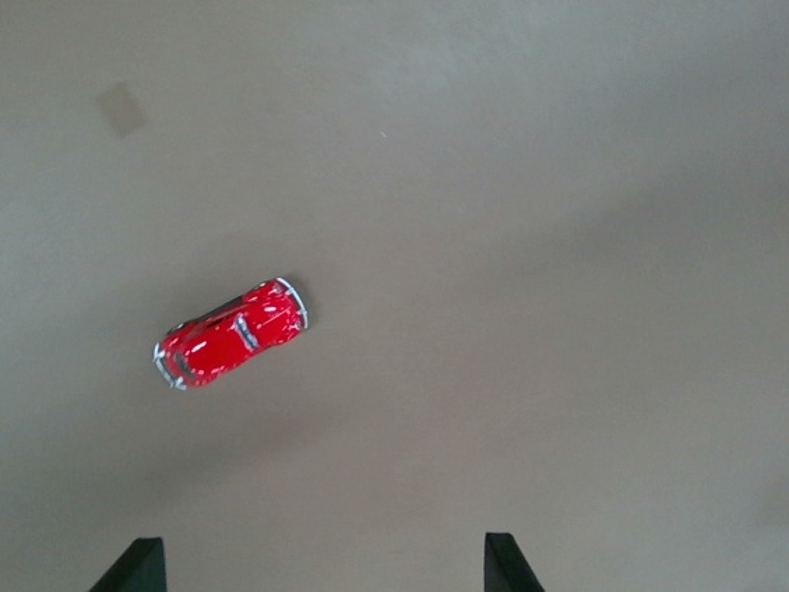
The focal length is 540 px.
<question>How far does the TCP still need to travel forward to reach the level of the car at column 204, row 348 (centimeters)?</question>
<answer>Around 22.6 cm forward.</answer>
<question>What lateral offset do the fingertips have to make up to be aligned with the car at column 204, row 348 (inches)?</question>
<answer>Close to 4.0 in left.</answer>
